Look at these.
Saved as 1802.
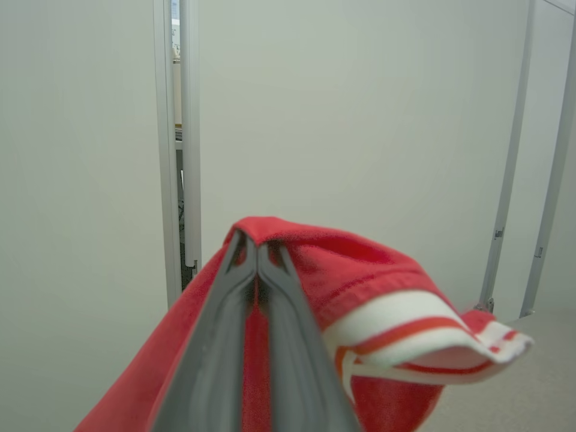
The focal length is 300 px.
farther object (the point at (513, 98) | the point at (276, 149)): point at (513, 98)
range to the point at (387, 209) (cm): 83.2
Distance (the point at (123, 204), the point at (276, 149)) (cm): 33.2
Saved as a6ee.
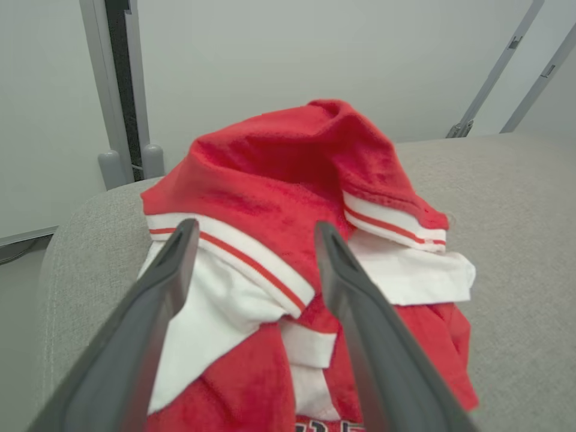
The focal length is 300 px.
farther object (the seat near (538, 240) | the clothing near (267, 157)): seat
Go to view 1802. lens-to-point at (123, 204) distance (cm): 53.0
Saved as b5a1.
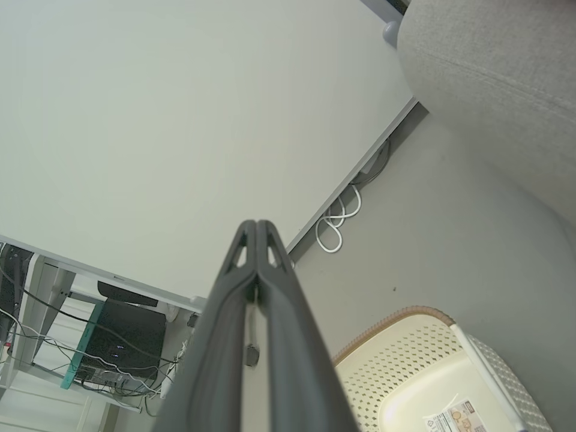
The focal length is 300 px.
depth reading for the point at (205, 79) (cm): 61.5
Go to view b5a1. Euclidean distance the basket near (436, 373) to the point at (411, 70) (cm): 46.1
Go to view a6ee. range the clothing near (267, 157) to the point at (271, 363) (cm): 10.0
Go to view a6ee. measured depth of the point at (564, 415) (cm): 21.2
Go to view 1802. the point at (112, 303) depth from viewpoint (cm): 55.8
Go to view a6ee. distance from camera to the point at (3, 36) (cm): 33.5
